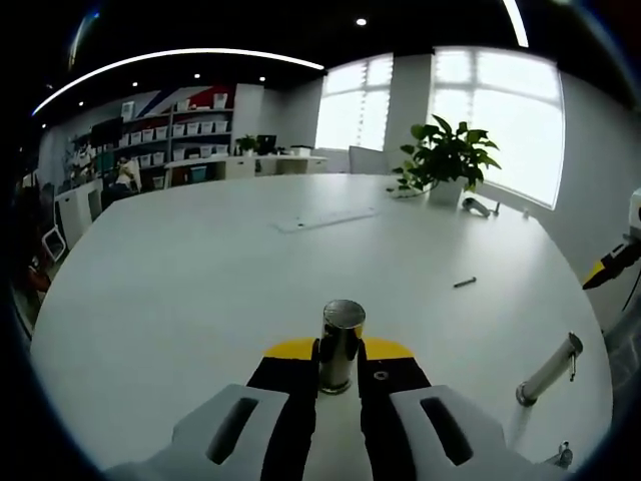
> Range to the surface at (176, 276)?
19 cm
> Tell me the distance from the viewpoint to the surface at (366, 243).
33 cm
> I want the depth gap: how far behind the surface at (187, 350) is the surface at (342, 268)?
14 cm
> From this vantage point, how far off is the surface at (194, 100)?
324 cm
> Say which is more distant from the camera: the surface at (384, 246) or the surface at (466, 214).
The surface at (466, 214)
